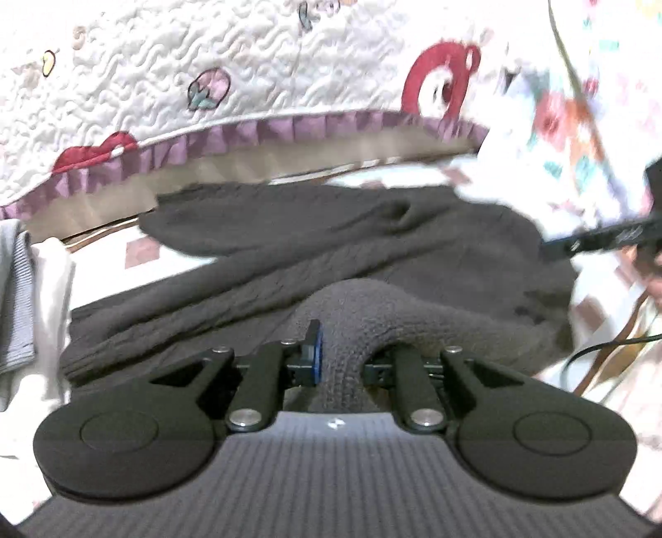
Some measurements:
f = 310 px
- How far would I have to move to get from pixel 509,104 to pixel 417,13 in a straight line?
A) 12.2 in B) 22.2 in C) 40.5 in
- A
- Who's farther from the camera here, pixel 509,104 or pixel 469,35?
A) pixel 469,35 B) pixel 509,104
- B
- How far does the camera sit from pixel 417,13?
A) 16.2 in B) 76.3 in C) 35.2 in
- A
- In this image, is pixel 163,137 over 8.7 in away from the camera?
A) No B) Yes
- B
- Could you estimate how far pixel 277,212 is from the camera?
A) 18.9 in B) 27.4 in
- A
- Estimate how far from the lens pixel 121,250 is.
A) 8.3 in B) 4.1 in C) 2.0 in D) 17.0 in
- D
